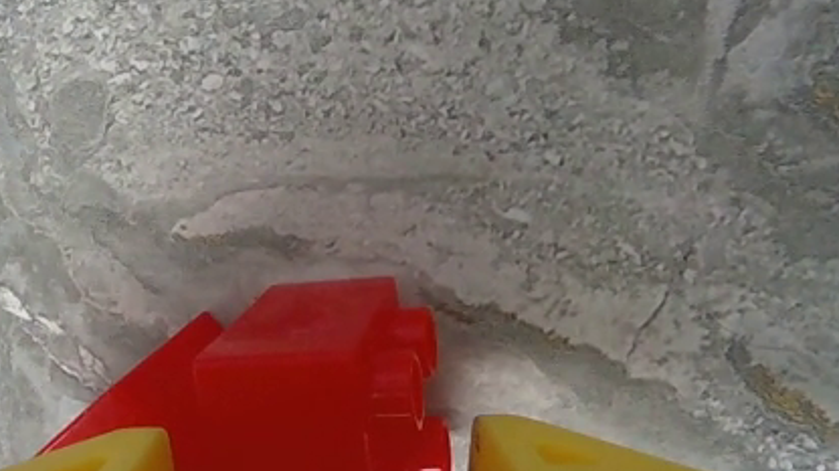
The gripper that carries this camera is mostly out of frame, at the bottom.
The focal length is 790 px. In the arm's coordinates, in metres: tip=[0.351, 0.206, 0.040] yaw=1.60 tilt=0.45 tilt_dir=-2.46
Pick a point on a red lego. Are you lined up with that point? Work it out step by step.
Red lego: at (310, 431)
Where the gripper would land: (321, 457)
Offset right in the picture ≈ 0.001 m
Offset up in the picture ≈ 0.006 m
Picture right, in the arm's axes = (cos(yaw), sin(yaw)) = (cos(1.60), sin(1.60)) = (-0.029, 1.000)
Picture up, in the arm's axes = (-sin(yaw), cos(yaw)) = (-1.000, -0.029)
Move = offset right × picture right + offset up × picture up = 0.001 × (-0.029, 1.000) + 0.006 × (-1.000, -0.029) = (-0.006, 0.001) m
Target = tip + move = (0.351, 0.206) + (-0.006, 0.001) = (0.345, 0.207) m
Distance to move = √((-0.006)² + 0.001²) = 0.006 m
Lined up (within 0.02 m)? 0.006 < 0.02, so yes
